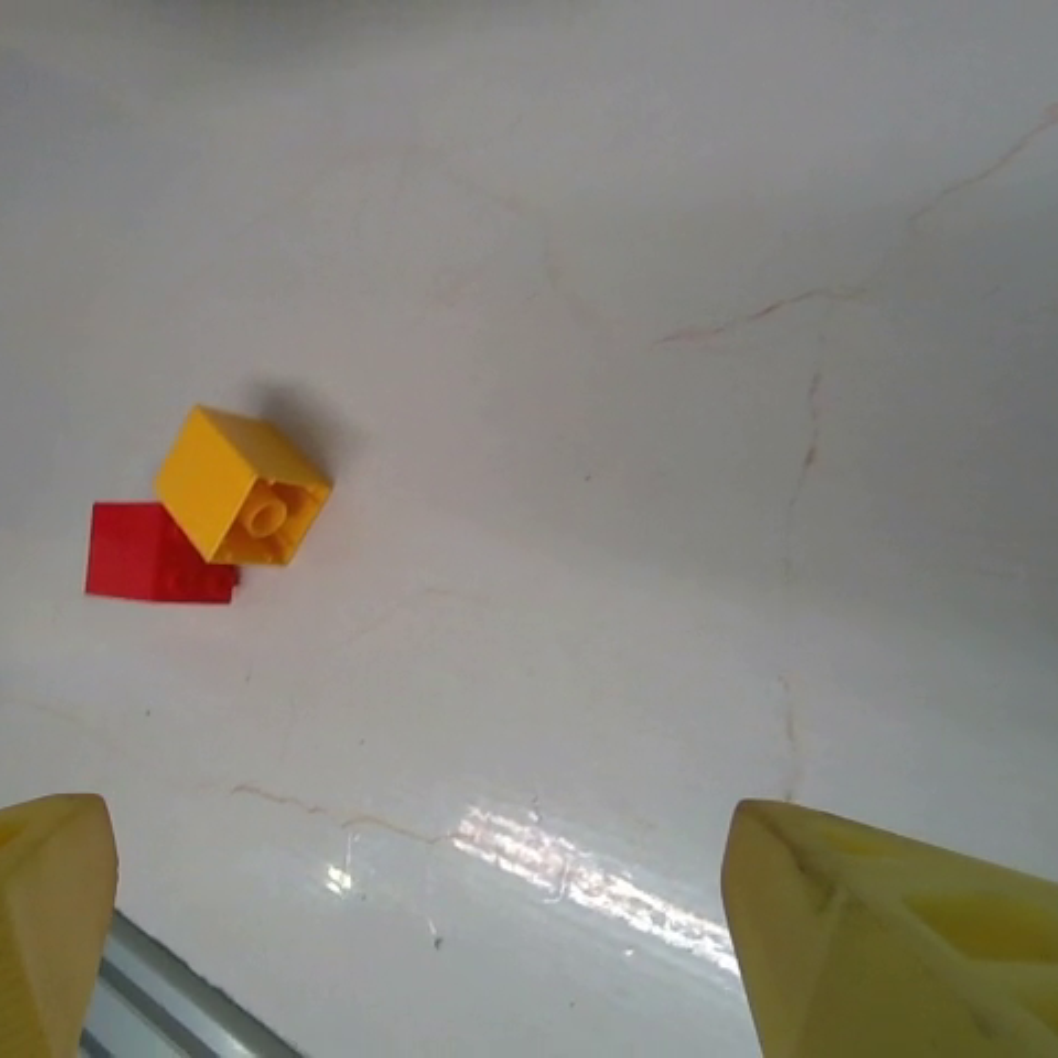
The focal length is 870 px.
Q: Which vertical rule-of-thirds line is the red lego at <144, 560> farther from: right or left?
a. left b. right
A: b
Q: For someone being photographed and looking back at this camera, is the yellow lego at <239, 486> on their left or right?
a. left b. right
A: b
